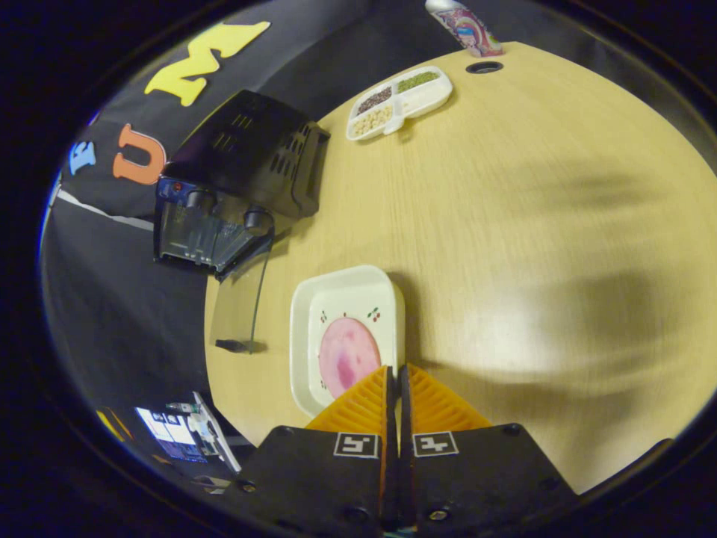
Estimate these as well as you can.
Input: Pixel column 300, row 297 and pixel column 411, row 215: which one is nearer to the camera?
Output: Pixel column 411, row 215
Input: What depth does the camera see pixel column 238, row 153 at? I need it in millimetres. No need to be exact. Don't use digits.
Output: Two hundred twenty-seven millimetres
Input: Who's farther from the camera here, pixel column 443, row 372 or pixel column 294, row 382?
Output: Pixel column 294, row 382
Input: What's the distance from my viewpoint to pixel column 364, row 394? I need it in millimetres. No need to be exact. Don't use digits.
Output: One hundred ten millimetres
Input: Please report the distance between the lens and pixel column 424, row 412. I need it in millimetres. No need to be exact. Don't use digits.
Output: Eighty-six millimetres
